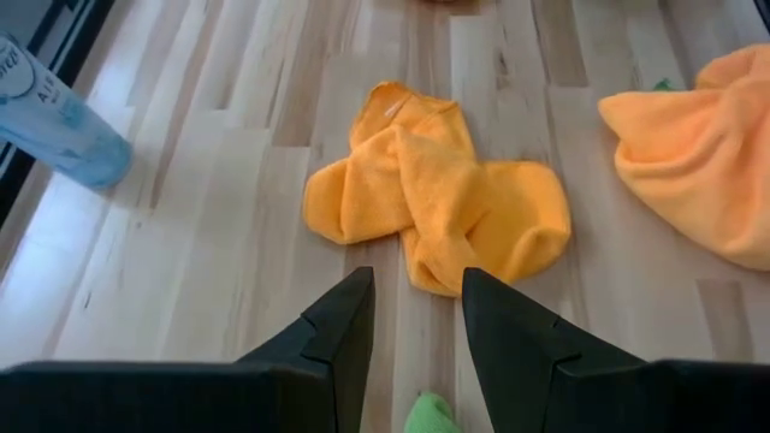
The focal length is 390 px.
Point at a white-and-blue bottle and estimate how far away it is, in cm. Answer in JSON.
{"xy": [52, 125], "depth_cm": 29.3}
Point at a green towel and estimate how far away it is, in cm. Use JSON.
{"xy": [431, 407], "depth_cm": 25.2}
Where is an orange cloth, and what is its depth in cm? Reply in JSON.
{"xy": [477, 214], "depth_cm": 30.1}
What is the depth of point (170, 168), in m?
0.37
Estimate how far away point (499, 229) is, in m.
0.30
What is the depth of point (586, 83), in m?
0.38
